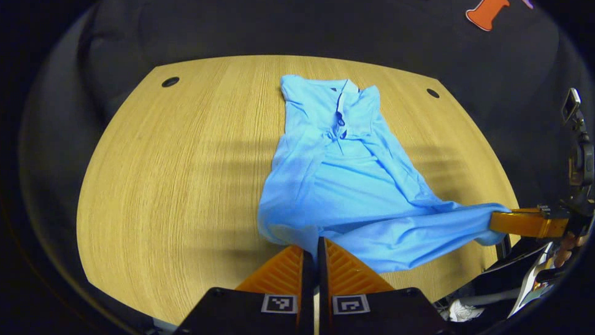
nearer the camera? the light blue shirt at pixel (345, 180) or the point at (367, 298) point at (367, 298)
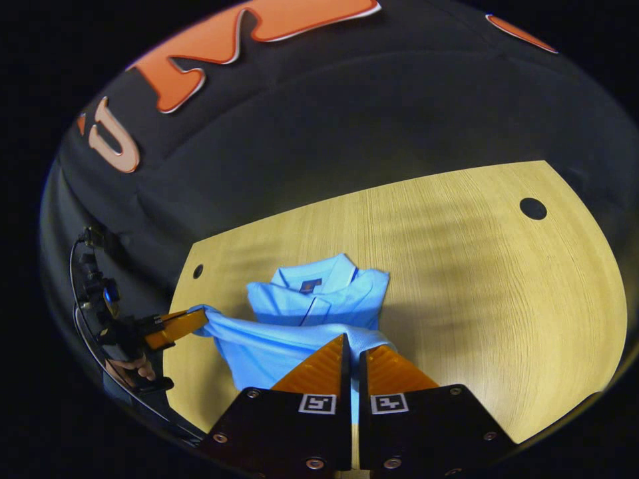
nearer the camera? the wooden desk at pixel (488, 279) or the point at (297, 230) wooden desk at pixel (488, 279)
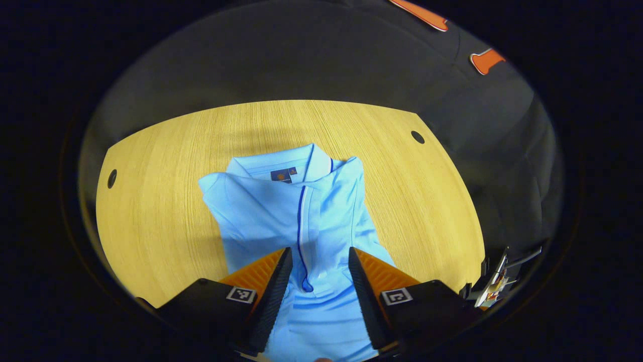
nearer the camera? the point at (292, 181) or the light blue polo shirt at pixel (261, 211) light blue polo shirt at pixel (261, 211)
